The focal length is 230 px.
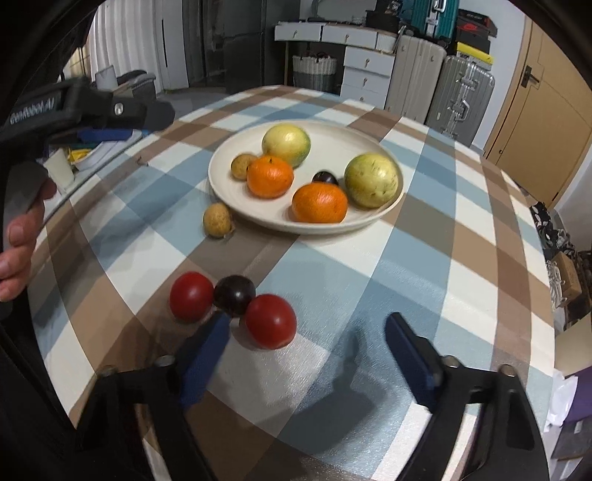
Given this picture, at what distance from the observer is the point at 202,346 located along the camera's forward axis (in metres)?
0.078

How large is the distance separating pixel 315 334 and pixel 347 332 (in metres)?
0.022

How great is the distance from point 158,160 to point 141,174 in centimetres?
3.4

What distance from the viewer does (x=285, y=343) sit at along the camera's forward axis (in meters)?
0.117

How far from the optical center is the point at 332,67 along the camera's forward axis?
1432mm

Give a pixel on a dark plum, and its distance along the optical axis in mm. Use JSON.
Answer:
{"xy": [234, 294], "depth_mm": 129}

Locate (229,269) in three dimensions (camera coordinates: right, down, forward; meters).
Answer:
(-0.057, 0.010, 0.162)

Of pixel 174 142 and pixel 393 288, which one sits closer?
pixel 393 288

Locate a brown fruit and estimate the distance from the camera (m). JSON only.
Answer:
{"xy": [217, 220], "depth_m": 0.161}

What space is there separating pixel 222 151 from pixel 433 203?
245 mm

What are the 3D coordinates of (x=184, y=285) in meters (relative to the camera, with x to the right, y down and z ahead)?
(-0.073, 0.018, 0.122)

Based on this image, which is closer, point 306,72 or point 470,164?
point 470,164

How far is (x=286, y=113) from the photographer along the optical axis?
354 mm

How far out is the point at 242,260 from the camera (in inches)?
6.58

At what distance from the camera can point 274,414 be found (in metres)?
0.108

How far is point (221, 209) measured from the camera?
0.537ft

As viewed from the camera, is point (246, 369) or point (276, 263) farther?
point (276, 263)

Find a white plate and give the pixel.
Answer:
(364, 216)

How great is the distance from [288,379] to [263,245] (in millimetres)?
101

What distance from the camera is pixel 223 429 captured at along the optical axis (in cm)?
9.8
